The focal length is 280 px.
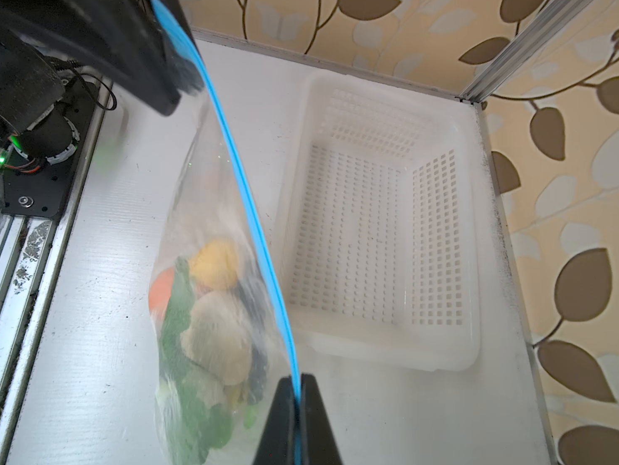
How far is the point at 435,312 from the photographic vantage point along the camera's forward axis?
1.302ft

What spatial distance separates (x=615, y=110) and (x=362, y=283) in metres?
0.45

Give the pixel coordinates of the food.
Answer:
[215, 319]

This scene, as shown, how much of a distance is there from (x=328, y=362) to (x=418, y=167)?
0.34 m

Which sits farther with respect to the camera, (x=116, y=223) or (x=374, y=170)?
(x=374, y=170)

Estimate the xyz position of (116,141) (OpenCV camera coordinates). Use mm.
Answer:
(-282, -124, 395)

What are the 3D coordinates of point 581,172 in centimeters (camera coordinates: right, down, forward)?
(43.9, -9.1, 47.7)

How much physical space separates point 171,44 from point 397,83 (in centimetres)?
65.4

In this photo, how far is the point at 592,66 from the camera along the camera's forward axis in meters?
0.48

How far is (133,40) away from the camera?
0.09 meters

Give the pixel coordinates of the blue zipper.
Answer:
[253,215]

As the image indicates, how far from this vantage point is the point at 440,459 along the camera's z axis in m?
0.40

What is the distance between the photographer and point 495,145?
0.63 metres

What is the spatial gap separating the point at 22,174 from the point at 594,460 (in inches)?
33.95

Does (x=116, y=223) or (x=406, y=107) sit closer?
(x=116, y=223)

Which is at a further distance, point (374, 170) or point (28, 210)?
point (374, 170)

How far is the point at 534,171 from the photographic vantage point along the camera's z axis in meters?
0.55

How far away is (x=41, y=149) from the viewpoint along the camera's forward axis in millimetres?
328

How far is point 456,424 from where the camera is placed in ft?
1.37
